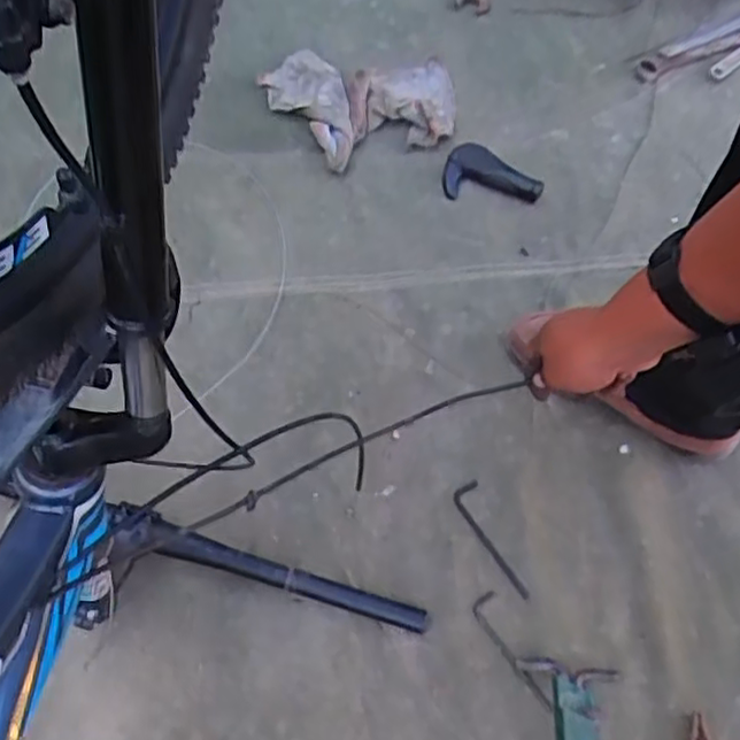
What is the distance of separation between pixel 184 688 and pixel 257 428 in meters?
0.251

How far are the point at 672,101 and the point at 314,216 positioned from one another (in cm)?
50.6

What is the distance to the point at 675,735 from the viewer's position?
0.672 metres

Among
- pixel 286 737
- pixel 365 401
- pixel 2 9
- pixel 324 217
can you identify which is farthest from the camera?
pixel 324 217

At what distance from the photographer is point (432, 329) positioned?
0.866 metres

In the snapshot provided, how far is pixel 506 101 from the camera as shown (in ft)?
3.229

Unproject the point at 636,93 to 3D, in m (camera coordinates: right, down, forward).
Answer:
(0.354, -0.368, 1.016)

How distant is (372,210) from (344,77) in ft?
0.615

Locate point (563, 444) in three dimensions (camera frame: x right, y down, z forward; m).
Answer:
(0.203, 0.078, 0.798)

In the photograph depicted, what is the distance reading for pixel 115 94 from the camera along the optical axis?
34.2 centimetres

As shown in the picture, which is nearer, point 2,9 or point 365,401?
point 2,9

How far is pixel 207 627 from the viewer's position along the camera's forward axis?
0.675 metres

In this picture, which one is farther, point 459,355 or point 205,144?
point 205,144

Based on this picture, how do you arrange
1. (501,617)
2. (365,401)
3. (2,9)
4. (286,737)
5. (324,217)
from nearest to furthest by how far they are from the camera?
(2,9)
(286,737)
(501,617)
(365,401)
(324,217)

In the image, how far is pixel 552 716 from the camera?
68.1 cm

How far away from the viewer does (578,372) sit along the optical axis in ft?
1.882

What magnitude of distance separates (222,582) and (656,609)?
0.409m

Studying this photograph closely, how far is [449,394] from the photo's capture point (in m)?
0.832

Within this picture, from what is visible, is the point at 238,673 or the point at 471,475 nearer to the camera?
the point at 238,673

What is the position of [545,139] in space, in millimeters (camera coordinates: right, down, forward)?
(220, -289, 956)

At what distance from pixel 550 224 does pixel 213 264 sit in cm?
40.5

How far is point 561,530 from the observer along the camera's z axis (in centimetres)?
75.9

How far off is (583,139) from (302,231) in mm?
378
